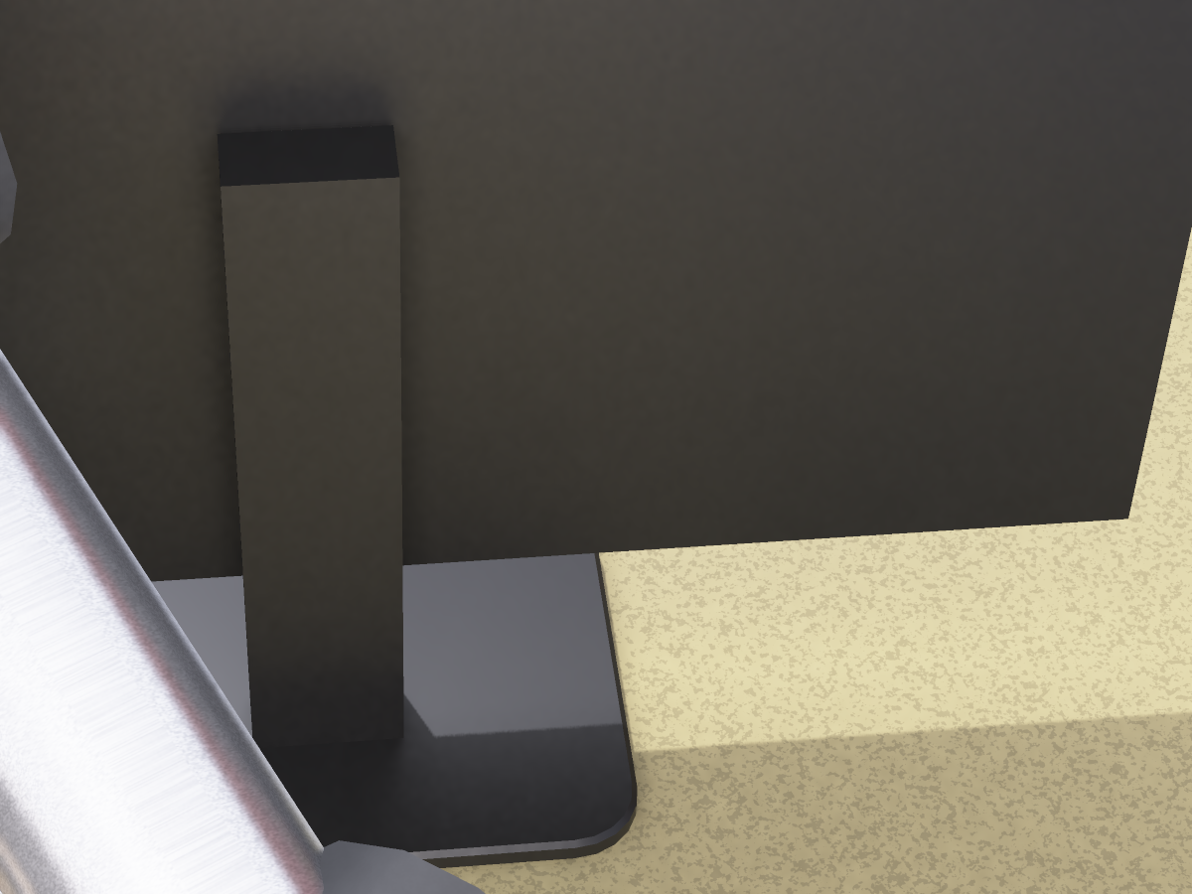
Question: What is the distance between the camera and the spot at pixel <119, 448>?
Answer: ~113.5 centimeters

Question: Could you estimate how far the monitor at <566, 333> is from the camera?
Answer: ~112.2 centimeters

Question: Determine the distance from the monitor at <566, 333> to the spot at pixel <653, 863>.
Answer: ~20.5 centimeters

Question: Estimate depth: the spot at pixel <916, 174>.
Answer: ~109.0 centimeters

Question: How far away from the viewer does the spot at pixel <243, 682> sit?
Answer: ~123.7 centimeters

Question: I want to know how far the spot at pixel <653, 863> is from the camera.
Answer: ~119.7 centimeters

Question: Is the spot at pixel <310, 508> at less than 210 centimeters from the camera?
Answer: yes

